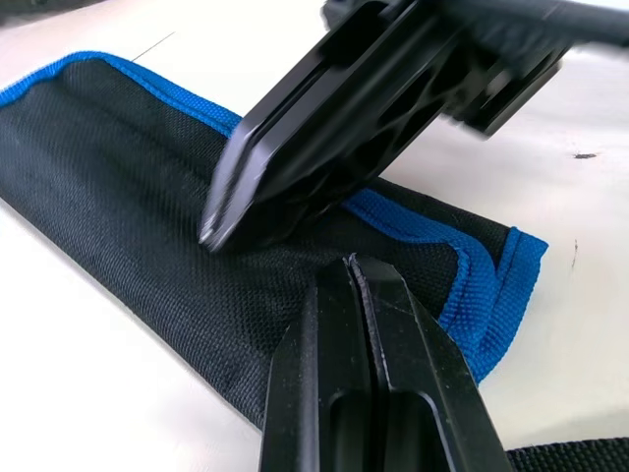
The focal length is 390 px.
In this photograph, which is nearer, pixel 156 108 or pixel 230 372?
pixel 230 372

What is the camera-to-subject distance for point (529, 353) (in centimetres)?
10.1

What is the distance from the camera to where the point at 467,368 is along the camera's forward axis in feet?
0.199

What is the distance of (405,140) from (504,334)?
2.06 inches

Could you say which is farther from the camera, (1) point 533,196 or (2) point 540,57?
(1) point 533,196

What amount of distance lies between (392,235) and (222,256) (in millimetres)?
47

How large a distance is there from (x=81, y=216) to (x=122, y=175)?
1.7 cm

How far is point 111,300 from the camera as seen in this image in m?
0.111

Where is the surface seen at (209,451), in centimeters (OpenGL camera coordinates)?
(-2.3, -4.8, -8.6)

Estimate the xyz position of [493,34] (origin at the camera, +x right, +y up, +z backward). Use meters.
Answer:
(0.037, 0.041, -0.078)

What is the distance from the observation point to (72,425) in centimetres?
9.2

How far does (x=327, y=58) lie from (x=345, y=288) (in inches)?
2.01

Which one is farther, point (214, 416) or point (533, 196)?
point (533, 196)

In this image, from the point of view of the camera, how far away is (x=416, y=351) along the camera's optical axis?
0.201ft

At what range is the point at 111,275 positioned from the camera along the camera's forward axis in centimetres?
10.1

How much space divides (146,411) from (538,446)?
3.52 inches

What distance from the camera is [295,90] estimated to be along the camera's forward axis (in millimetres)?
85

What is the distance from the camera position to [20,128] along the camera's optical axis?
0.427 feet

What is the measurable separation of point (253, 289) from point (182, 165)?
5.0cm

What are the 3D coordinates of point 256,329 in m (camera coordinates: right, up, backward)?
(-0.013, -0.022, -0.088)

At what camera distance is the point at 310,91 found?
0.269 feet
